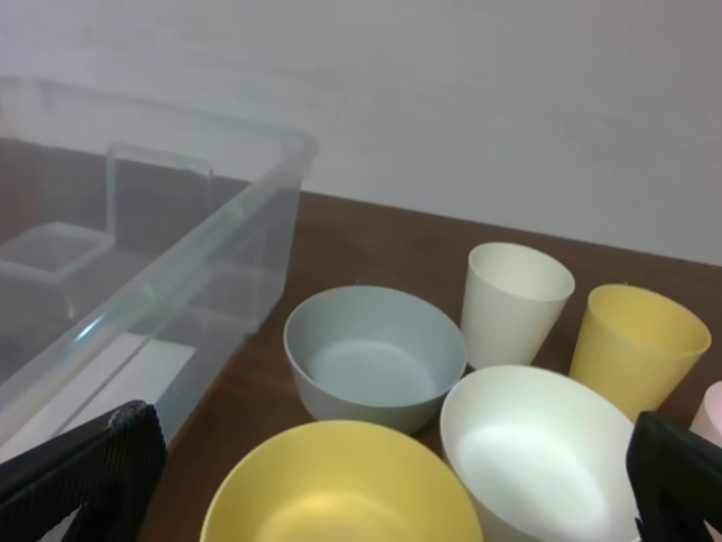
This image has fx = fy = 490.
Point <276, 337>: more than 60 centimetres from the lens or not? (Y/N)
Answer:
N.
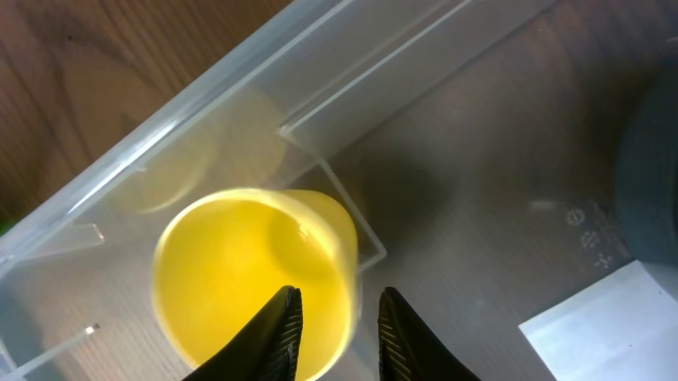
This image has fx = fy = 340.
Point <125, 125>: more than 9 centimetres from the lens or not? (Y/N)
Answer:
Y.
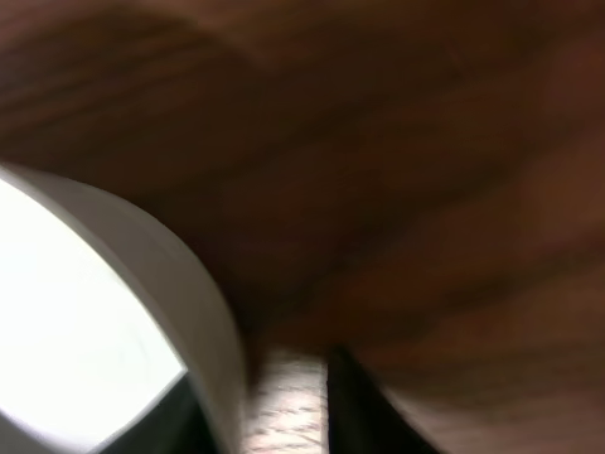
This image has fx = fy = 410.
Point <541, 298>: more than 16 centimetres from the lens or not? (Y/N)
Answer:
N.
